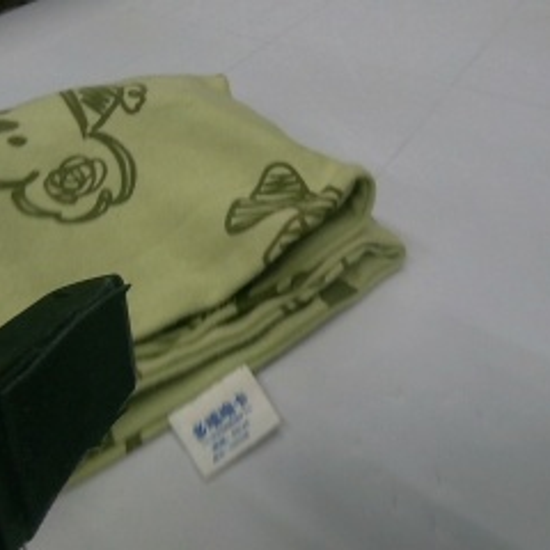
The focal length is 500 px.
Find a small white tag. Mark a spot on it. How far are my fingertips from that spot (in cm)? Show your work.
Where the fingertips would meet: pixel (373, 303), depth ≈ 11.2 cm
Small white tag: pixel (228, 418), depth ≈ 14.1 cm
Ahead = object depth − fingertip depth = 14.1 − 11.2 = 2.9 cm
Right of the fingertips ≈ -3.9 cm
Down from the fingertips ≈ 3.4 cm
Straight-line distance = √(ahead² + right² + down²) = √(2.9² + (-3.9)² + 3.4²) = 5.9 cm
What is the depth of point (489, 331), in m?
0.161
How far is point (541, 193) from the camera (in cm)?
20.5
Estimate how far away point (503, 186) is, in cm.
20.9
